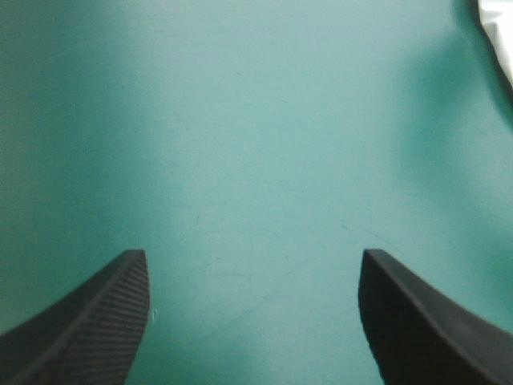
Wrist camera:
Question: How far are the pincers' tips from the white T-shirt at 498,31? In mm, please. Format: JSON
Answer: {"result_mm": 420}

